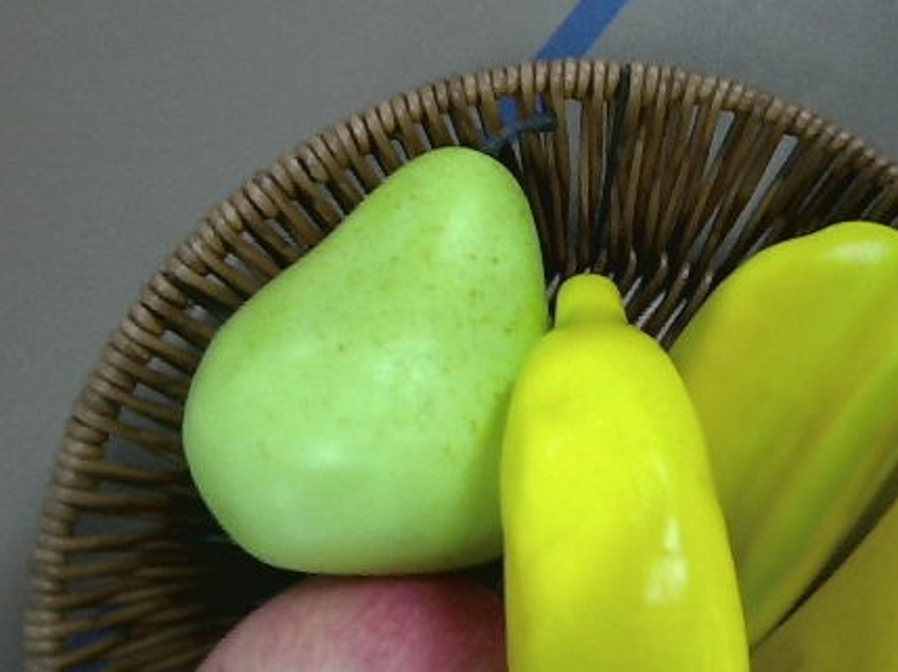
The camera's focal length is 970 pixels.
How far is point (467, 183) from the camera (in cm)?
19.8
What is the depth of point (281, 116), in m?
0.255
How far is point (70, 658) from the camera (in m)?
0.199
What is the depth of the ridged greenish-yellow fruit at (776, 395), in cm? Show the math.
Real span ≈ 4.8 cm
Edge pixels: (685, 328), (889, 479)
Apparent span = sqrt((889 - 685)^2 + (479 - 328)^2) = 254 px
Distance from the camera = focal length * real span / apparent span = 970 * 4.8 / 254 = 18.3 cm
